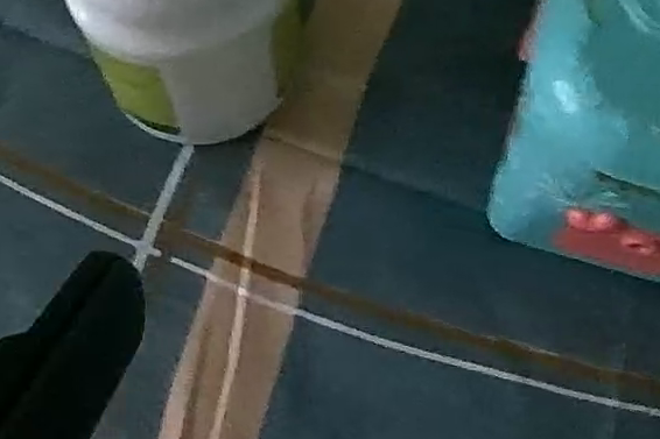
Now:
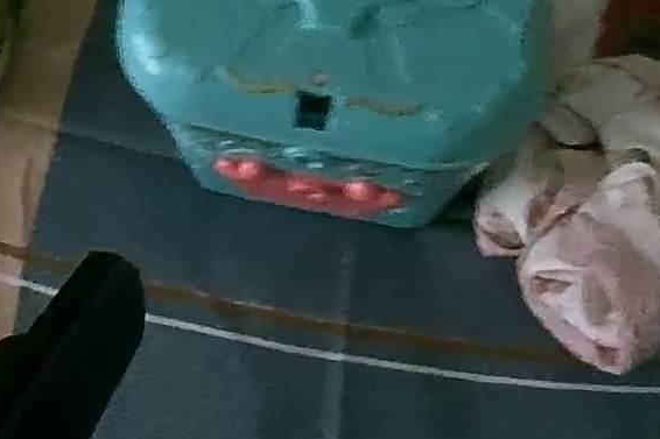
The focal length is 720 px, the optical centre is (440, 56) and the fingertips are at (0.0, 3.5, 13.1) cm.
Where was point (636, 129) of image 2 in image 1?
out of view
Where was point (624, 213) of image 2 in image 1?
out of view
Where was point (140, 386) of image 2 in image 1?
[422, 422]
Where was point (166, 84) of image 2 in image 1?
[598, 135]
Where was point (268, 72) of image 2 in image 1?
out of view
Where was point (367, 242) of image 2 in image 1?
[640, 297]
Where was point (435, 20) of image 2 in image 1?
out of view
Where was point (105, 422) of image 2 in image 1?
out of view
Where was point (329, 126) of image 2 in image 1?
out of view
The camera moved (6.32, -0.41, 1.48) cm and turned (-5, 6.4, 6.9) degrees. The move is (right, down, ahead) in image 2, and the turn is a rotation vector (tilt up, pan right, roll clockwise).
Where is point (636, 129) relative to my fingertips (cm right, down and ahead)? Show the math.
Same point in image 1: out of view, so can't triangulate
Depth by eye ≈ 16.1 cm
Right of the camera = (x - centre x) · depth / focal length = (636 - 440) · 16.1 / 720 = 4.4 cm
Down from the camera = (y - centre y) · depth / focal length = (129 - 56) · 16.1 / 720 = 1.6 cm
Offset = (right, down, depth) - fingertips = (4.4, 1.6, 16.1) - (0.0, 3.5, 13.1) = (4.4, -1.9, 3.0) cm
If I closed now, would that point be between the fingertips? no
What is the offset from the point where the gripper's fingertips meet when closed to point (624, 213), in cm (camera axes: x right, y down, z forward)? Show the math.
Same point in image 1: out of view, so can't triangulate
Depth by eye ≈ 14.3 cm
Right of the camera ≈ 3.8 cm
Down from the camera ≈ 3.3 cm
Offset = (right, down, depth) - fingertips = (3.8, 3.3, 14.3) - (0.0, 3.5, 13.1) = (3.8, -0.2, 1.2) cm
If I closed now, would that point be between the fingertips? maybe
